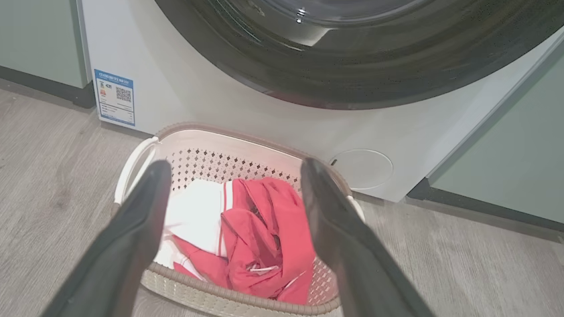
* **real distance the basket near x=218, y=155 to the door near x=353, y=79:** 24 cm
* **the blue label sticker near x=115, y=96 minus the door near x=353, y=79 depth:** 12 cm
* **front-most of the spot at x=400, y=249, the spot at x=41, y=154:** the spot at x=41, y=154
